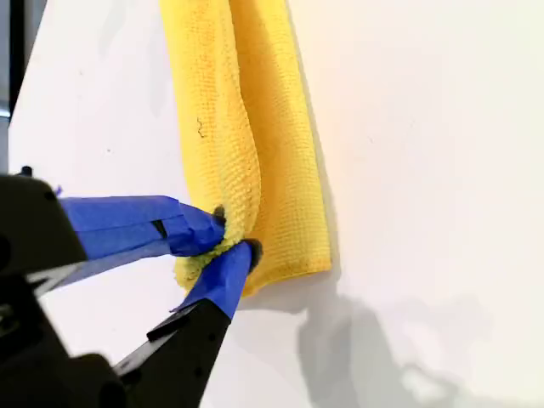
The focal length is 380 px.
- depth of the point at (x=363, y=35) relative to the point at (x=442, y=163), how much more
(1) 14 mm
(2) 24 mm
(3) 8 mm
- (2)
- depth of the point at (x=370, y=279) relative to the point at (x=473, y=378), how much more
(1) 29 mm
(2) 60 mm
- (1)
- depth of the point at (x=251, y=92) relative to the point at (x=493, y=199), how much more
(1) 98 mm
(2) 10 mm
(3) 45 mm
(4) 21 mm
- (3)
